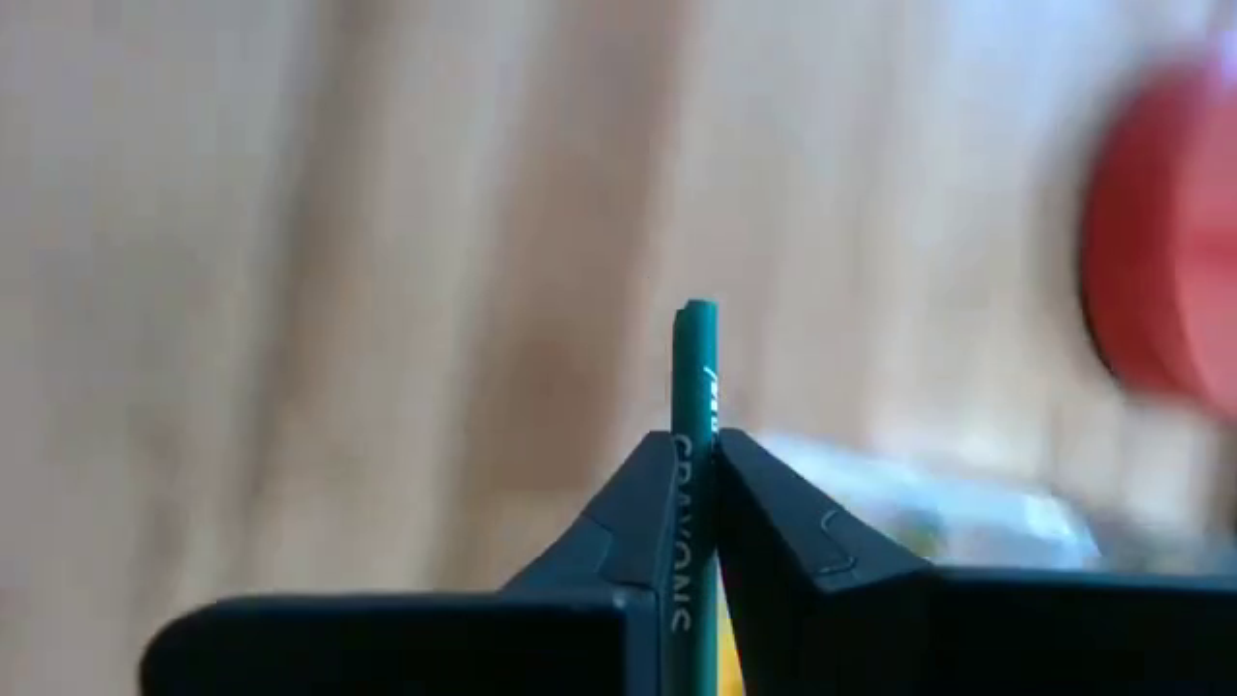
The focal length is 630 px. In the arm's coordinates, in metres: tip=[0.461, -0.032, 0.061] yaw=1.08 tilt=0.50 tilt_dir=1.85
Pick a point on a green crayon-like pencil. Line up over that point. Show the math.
Green crayon-like pencil: at (698, 358)
Going straight down, the gripper lands at: (590, 422)
Error right in the picture ~ 0.000 m
Error up in the picture ~ 0.018 m
Picture right, in the arm's axes = (cos(yaw), sin(yaw)) = (cos(1.08), sin(1.08)) = (0.471, 0.882)
Picture up, in the arm's axes = (-sin(yaw), cos(yaw)) = (-0.882, 0.471)
Move = error right * picture right + error up * picture up = 0.000 * (0.471, 0.882) + 0.018 * (-0.882, 0.471) = (-0.016, 0.008) m
New position = tip + move = (0.461, -0.032) + (-0.016, 0.008) = (0.445, -0.024) m
Distance to move = sqrt((-0.016)**2 + 0.008**2) = 0.018 m
Lined up already (within 0.02 m)? 0.018 < 0.02, so yes
